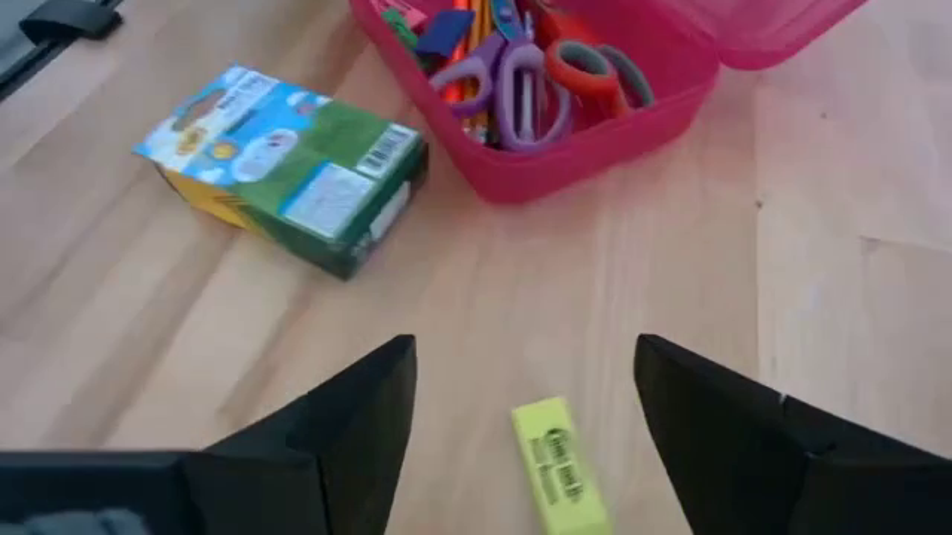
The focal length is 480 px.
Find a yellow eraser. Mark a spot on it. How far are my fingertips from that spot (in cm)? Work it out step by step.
Where the fingertips would meet: at (523, 350), depth: about 10.9 cm
Yellow eraser: at (567, 495), depth: about 16.1 cm
Ahead = object depth - fingertip depth = 16.1 - 10.9 = 5.2 cm
Right of the fingertips: about 2.0 cm
Down from the fingertips: about 5.8 cm
Straight-line distance = sqrt(ahead^2 + right^2 + down^2) = sqrt(5.2^2 + 2.0^2 + 5.8^2) = 8.0 cm
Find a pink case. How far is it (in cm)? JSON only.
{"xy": [682, 36], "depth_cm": 24.8}
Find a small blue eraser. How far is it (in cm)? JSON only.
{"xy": [448, 28], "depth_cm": 28.0}
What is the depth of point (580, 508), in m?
0.159
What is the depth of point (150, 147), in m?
0.219
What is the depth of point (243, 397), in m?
0.186
